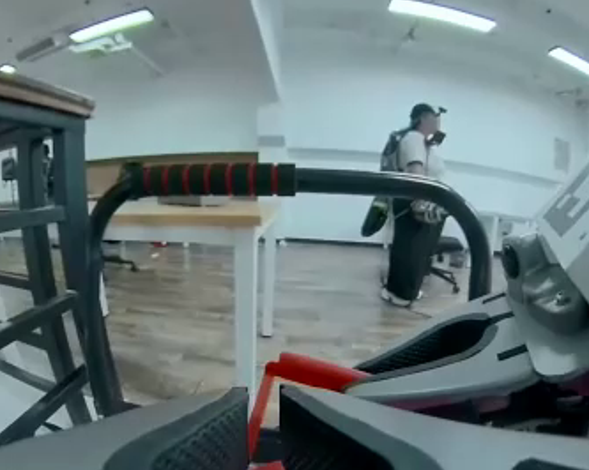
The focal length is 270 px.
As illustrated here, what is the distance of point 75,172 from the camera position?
0.44 m

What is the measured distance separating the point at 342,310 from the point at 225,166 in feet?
5.94

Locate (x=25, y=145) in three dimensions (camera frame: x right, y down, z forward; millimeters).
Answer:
(-594, -216, 419)

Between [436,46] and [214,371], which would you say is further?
[436,46]

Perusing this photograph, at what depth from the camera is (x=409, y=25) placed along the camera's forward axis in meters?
3.19

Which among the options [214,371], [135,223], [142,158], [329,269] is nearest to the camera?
[135,223]

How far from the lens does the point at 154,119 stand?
4004 mm

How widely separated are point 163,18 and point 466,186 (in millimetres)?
5166

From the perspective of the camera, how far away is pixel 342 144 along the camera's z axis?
13.383ft

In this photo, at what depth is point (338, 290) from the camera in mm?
2337

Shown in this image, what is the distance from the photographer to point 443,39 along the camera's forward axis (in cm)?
338.5

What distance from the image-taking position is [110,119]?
3.96 m

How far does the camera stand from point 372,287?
2488 mm

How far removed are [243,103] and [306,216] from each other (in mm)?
2089

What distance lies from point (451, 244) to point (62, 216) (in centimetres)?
292.4

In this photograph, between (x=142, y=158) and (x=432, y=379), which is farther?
(x=142, y=158)

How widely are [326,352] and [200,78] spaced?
4.42m

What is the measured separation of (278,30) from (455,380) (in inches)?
156.59

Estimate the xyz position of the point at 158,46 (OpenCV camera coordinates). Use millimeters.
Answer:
(-2111, -3112, 3542)

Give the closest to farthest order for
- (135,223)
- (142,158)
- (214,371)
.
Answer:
(135,223), (214,371), (142,158)

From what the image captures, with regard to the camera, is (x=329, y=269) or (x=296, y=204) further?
(x=296, y=204)

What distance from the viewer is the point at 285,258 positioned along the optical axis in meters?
3.36

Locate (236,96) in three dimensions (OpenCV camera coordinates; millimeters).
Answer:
(-888, -2232, 3971)
